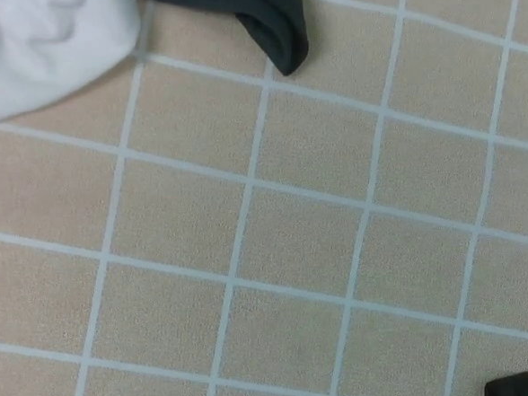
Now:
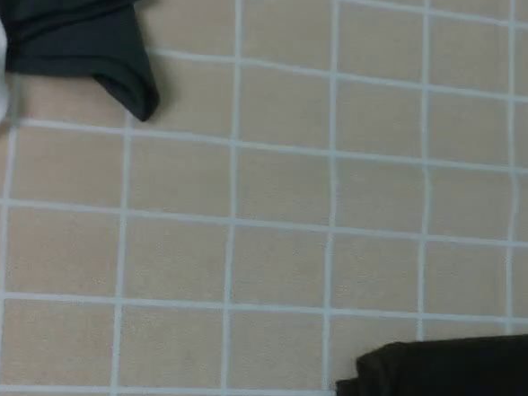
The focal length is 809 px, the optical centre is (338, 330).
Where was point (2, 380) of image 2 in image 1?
[94, 353]
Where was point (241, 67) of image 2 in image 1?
[403, 22]
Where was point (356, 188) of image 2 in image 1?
[514, 183]
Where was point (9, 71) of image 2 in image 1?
out of view
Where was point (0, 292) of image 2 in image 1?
[104, 253]
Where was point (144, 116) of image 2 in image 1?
[287, 68]
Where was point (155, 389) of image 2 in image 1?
[258, 385]
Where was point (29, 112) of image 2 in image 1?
[159, 47]
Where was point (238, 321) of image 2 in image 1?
[358, 322]
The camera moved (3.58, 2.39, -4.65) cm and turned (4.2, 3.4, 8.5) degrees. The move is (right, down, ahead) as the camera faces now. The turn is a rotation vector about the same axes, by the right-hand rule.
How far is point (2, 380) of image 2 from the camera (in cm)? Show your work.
Same point in image 1: (94, 353)
Lens distortion: small
Without the rotation = (94, 353) rotated by (-4.2, -3.4, -8.5) degrees = (50, 454)
Disparity in y = 454 - 380 = 74 px
Pixels from centre = 454 - 330 = 124 px
Depth = (focal length × move down - pixels from centre × move ahead) / disparity = (809 × 2.39 - 124 × (-4.65)) / 74 = (1933.51 - (-576.6)) / 74 = 2510.11 / 74 = 33.9 cm
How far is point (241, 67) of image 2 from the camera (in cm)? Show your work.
Same point in image 1: (403, 22)
Lens distortion: small
Without the rotation = (403, 22) rotated by (-4.2, -3.4, -8.5) degrees = (313, 86)
Disparity in x = 313 - 241 = 72 px
Pixels from centre = 313 - 338 = -25 px
Depth = (focal length × move right - pixels from centre × move ahead) / disparity = (809 × 3.58 - (-25) × (-4.65)) / 72 = (2896.22 - 116.25) / 72 = 2779.97 / 72 = 38.6 cm
